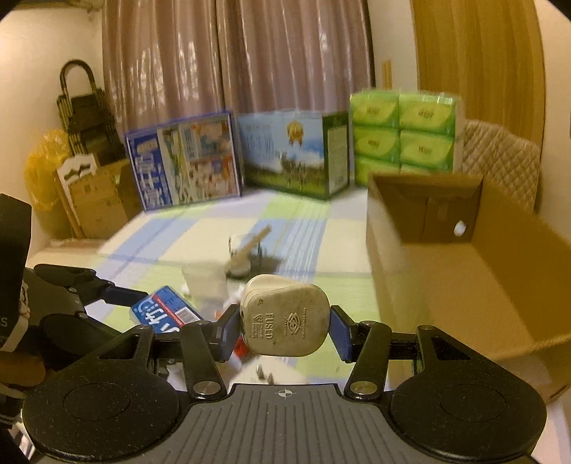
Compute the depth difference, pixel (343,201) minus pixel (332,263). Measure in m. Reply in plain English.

Looks like 0.194 metres.

